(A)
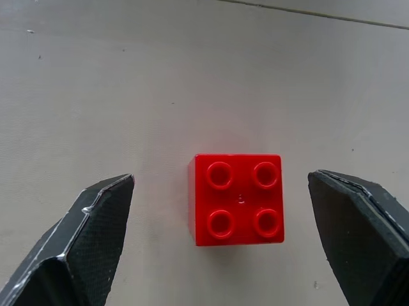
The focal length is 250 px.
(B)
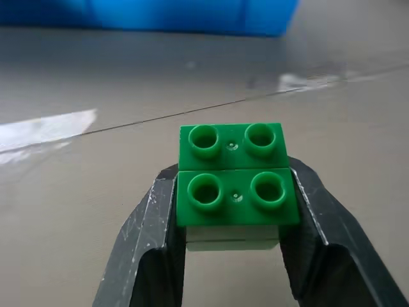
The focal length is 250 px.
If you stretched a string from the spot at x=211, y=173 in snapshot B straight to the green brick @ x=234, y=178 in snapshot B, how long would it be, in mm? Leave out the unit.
7
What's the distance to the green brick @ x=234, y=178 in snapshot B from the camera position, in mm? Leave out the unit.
72
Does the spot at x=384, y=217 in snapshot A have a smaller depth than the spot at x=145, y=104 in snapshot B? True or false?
true
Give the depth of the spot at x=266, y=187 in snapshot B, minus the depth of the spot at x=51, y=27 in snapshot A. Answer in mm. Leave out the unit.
-58
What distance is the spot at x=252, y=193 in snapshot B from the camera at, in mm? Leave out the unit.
67
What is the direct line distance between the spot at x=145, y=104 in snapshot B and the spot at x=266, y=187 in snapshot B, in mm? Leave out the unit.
137
